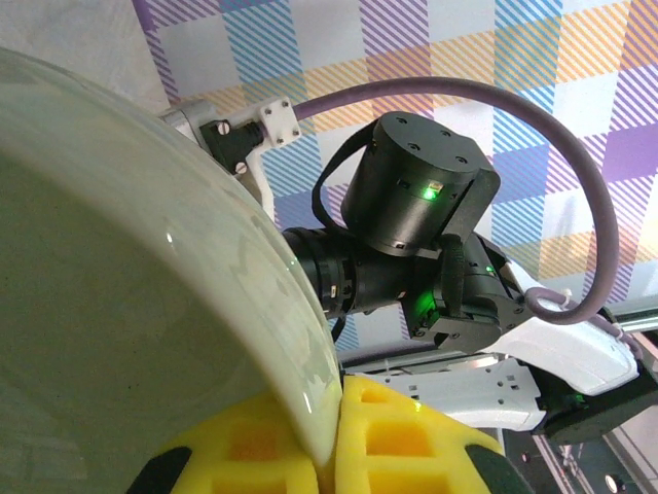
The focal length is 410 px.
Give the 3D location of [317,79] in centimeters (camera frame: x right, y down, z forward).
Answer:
(-0.8, -23.5, 56.2)

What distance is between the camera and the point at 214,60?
0.54 metres

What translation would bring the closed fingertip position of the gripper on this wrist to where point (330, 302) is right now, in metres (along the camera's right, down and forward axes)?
(0.003, -0.005, 0.139)

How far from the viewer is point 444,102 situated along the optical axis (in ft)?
1.91

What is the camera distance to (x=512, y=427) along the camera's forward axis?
1.330 feet

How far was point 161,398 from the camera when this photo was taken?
0.393ft

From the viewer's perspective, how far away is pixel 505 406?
1.305 ft

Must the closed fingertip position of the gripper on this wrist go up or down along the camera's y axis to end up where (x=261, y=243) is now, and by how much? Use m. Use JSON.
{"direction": "up", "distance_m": 0.036}

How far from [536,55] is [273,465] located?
0.65 metres

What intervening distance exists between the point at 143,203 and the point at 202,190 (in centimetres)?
1.2

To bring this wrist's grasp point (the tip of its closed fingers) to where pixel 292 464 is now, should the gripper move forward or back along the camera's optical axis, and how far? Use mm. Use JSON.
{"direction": "back", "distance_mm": 35}

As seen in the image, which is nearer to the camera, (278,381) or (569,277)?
(278,381)

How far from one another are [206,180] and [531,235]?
0.74 m

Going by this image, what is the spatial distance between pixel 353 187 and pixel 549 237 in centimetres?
61.0

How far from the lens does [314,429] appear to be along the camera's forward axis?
0.07m

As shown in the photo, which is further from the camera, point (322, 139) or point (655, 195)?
point (655, 195)

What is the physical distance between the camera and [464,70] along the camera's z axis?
56.1cm

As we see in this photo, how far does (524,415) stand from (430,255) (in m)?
0.26

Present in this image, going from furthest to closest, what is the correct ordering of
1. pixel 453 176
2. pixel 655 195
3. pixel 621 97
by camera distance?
pixel 655 195 → pixel 621 97 → pixel 453 176

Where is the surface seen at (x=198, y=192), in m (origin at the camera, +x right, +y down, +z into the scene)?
(-0.019, -0.008, 0.062)

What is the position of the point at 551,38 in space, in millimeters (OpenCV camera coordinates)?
(310, -285, 543)

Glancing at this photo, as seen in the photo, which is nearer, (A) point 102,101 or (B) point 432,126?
(A) point 102,101

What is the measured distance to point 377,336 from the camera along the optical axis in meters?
0.81

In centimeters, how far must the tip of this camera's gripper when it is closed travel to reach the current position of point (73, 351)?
8.2

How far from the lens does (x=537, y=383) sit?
41.5 centimetres

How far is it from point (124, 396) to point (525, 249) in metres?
0.73

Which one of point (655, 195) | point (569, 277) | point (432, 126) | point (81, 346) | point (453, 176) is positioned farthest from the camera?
point (569, 277)
